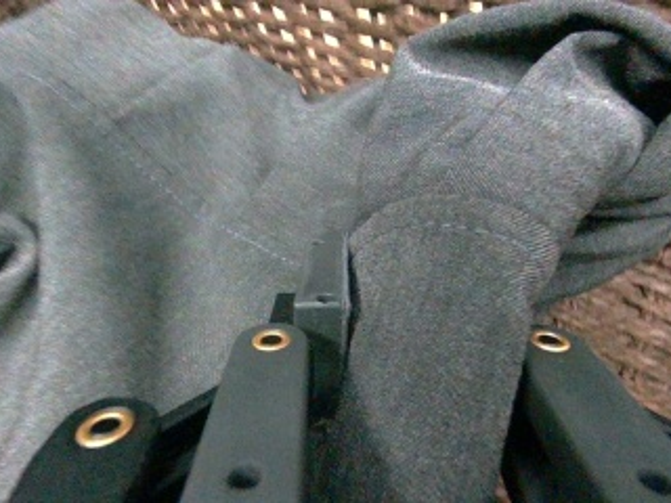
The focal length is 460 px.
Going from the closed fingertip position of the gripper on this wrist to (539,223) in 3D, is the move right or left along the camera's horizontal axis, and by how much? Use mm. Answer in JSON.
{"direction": "right", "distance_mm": 26}

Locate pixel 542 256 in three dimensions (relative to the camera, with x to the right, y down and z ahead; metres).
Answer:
(0.035, 0.001, 0.077)

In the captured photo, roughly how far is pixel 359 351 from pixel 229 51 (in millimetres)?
163

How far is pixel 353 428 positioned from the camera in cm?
7.6

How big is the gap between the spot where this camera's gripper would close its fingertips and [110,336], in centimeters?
8.1

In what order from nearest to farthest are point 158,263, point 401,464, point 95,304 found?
point 401,464 → point 95,304 → point 158,263

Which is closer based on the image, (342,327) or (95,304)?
(342,327)

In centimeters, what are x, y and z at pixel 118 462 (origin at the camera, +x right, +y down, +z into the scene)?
(-2.6, 2.5, 5.4)

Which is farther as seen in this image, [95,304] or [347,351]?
[95,304]

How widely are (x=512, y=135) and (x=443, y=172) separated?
15 mm

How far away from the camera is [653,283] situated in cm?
17.2

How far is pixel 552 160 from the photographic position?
83 millimetres

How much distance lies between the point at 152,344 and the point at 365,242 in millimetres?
82

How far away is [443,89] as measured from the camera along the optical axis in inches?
3.94

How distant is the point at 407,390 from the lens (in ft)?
0.25

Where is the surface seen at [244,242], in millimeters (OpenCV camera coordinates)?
(-32, -3, 159)

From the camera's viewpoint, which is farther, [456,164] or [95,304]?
[95,304]

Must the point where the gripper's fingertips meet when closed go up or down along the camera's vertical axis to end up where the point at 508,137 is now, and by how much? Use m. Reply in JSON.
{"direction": "up", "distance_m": 0.028}

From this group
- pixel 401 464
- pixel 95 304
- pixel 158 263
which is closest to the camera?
pixel 401 464

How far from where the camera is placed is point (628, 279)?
0.570 ft

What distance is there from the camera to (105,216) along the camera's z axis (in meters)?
0.16

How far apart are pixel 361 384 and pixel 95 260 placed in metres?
0.11

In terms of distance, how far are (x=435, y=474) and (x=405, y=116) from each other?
0.07 metres

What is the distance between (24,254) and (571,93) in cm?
17.0

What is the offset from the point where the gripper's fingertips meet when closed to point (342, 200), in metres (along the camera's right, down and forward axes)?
(-0.007, -0.022, 0.030)

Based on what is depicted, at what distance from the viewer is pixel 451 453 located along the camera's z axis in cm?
6.9

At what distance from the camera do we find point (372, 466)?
2.86 inches
